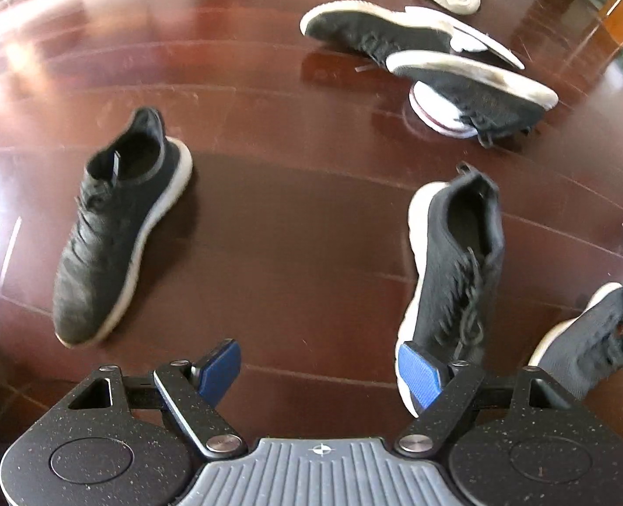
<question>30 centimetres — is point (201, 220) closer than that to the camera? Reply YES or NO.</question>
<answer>NO.</answer>
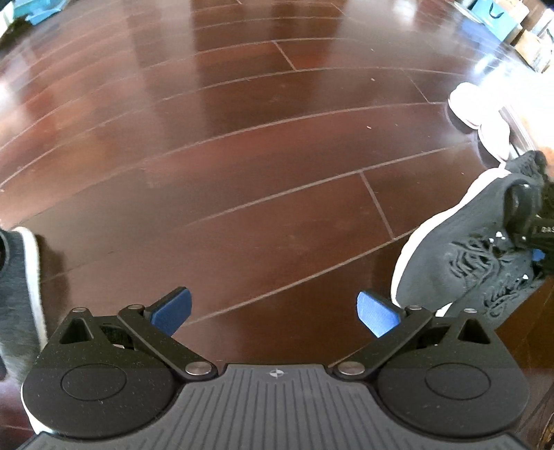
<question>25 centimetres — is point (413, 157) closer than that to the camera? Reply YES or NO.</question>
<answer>NO.</answer>
